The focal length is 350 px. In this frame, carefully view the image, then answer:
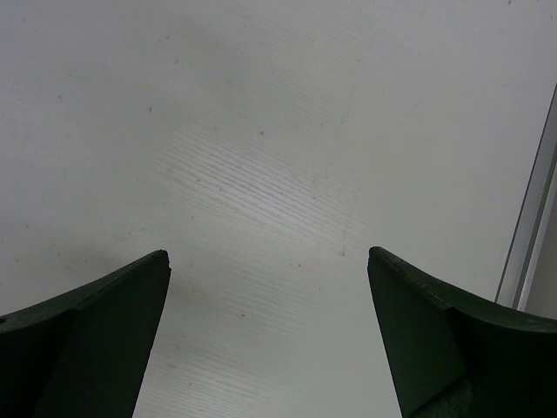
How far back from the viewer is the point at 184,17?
0.27 meters

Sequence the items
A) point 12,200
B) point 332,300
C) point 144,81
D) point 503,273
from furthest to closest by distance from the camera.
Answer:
1. point 503,273
2. point 332,300
3. point 144,81
4. point 12,200

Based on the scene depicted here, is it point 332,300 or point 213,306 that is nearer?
point 213,306

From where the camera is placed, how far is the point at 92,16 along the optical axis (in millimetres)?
249

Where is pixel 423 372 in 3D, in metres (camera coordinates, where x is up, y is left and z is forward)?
(-0.043, -0.038, 0.091)

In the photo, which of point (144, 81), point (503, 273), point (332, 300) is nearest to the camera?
point (144, 81)

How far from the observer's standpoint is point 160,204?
10.12 inches

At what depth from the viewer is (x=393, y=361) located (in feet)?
0.38

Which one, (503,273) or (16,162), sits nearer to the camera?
(16,162)

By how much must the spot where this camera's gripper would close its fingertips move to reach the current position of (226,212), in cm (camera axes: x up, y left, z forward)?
(1.8, 3.7, 12.2)

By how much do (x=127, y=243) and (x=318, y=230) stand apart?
15.1cm

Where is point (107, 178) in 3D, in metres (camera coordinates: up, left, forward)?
(0.024, 0.125, 0.247)

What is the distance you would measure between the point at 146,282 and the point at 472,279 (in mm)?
326

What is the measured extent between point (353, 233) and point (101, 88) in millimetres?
230

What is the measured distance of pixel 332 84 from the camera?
0.999 feet

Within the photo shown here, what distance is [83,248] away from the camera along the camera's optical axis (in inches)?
9.47

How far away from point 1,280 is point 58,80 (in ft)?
0.47

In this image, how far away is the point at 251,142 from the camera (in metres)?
0.28

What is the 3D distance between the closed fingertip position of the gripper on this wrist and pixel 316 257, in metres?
0.15

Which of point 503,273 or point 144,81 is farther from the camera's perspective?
point 503,273

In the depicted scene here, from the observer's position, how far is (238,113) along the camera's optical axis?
278 millimetres

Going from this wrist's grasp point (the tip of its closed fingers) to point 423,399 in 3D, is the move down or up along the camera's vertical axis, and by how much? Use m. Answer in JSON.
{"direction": "down", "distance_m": 0.031}

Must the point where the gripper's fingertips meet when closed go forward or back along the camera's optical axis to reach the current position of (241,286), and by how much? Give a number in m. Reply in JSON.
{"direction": "forward", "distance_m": 0.123}

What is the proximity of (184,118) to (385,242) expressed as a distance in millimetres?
202

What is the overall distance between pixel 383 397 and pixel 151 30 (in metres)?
0.36

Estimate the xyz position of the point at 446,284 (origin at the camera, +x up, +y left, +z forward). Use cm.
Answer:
(-2.1, -4.8, 9.9)

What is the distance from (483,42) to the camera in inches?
14.17
